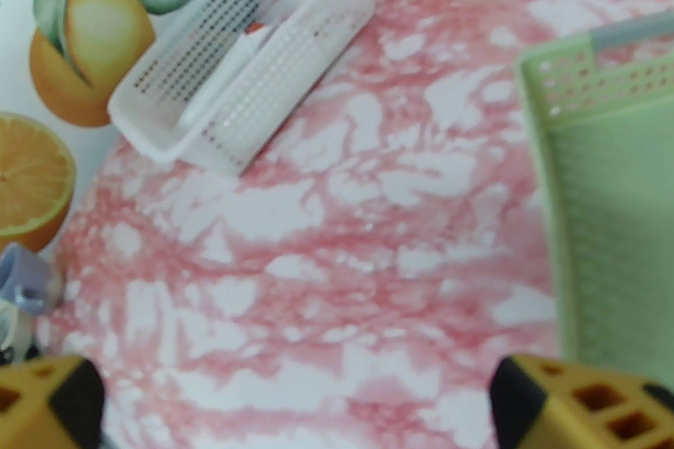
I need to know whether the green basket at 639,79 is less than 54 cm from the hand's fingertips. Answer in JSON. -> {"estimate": true}
